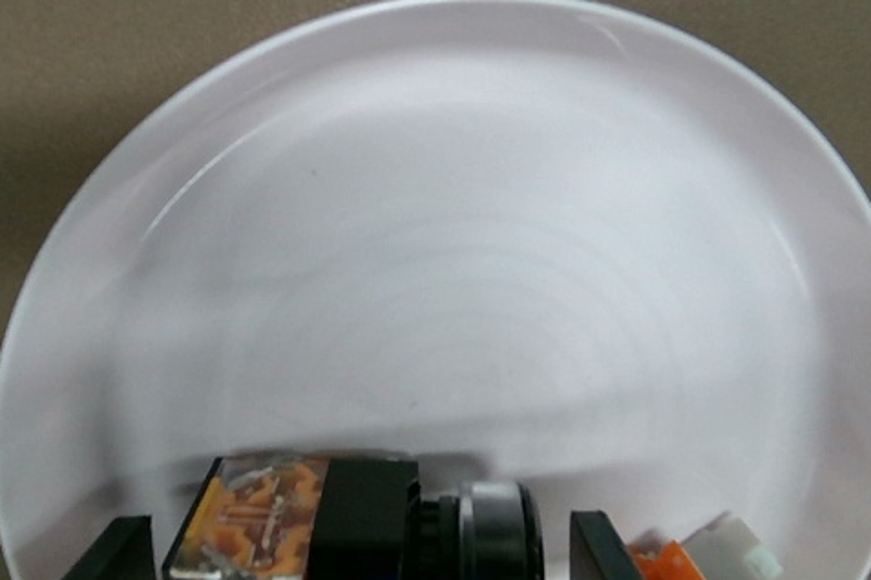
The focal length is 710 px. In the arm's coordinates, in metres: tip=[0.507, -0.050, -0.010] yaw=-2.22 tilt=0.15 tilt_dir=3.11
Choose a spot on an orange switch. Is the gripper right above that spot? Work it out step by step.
Orange switch: pixel (313, 569)
Where the gripper would land: (361, 526)
Offset right in the image: about -0.009 m
Offset up in the image: about 0.017 m (measured in the arm's xy plane; from this camera angle, the point appears below the landing spot)
Image right, in the arm's axes = (cos(yaw), sin(yaw)) = (cos(-2.22), sin(-2.22)) = (-0.605, -0.797)
Image up, in the arm's axes = (-sin(yaw), cos(yaw)) = (0.797, -0.605)
Move = offset right * image right + offset up * image up = -0.009 * (-0.605, -0.797) + 0.017 * (0.797, -0.605) = (0.019, -0.003) m
Target = tip + move = (0.507, -0.050) + (0.019, -0.003) = (0.526, -0.053) m
Length of the move = sqrt(0.019^2 + (-0.003)^2) = 0.019 m
Lined up (within 0.02 m)? 0.019 < 0.02, so yes
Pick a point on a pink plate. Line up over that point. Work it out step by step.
Pink plate: pixel (461, 194)
Where the gripper would land: (361, 526)
Offset right in the image: about 0.021 m
Offset up in the image: about 0.078 m
Image right, in the arm's axes = (cos(yaw), sin(yaw)) = (cos(-2.22), sin(-2.22)) = (-0.605, -0.797)
Image up, in the arm's axes = (-sin(yaw), cos(yaw)) = (0.797, -0.605)
Move = offset right * image right + offset up * image up = 0.021 * (-0.605, -0.797) + 0.078 * (0.797, -0.605) = (0.049, -0.064) m
Target = tip + move = (0.507, -0.050) + (0.049, -0.064) = (0.556, -0.114) m
Length of the move = sqrt(0.049^2 + (-0.064)^2) = 0.081 m
Lined up before the move (within 0.02 m)? 0.081 >= 0.02, so no
